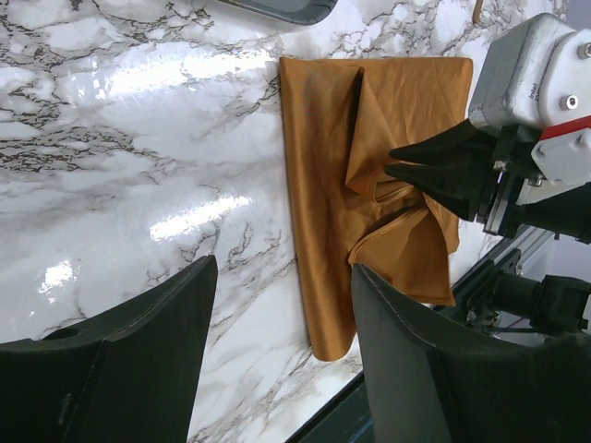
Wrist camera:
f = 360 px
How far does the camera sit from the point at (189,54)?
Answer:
Looks like 215 mm.
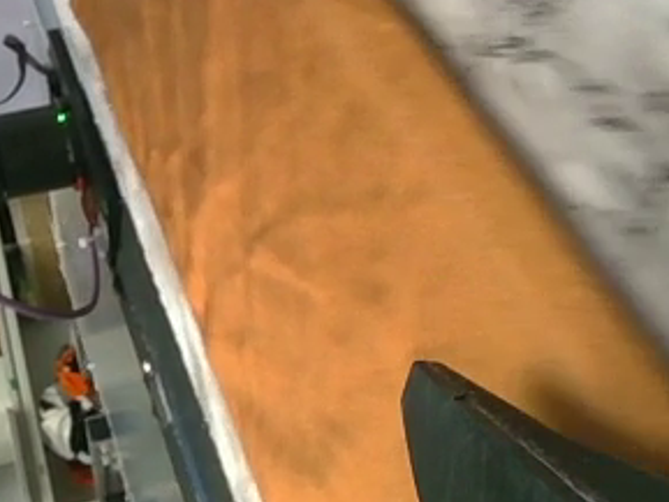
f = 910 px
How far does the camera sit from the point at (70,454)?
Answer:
Looks like 2281 mm.
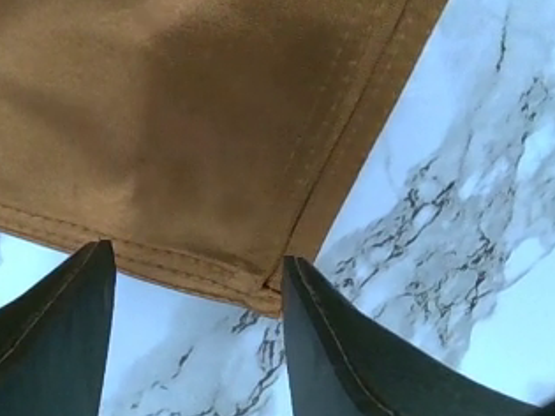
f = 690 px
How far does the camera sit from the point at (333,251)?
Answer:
Looks like 179 mm.
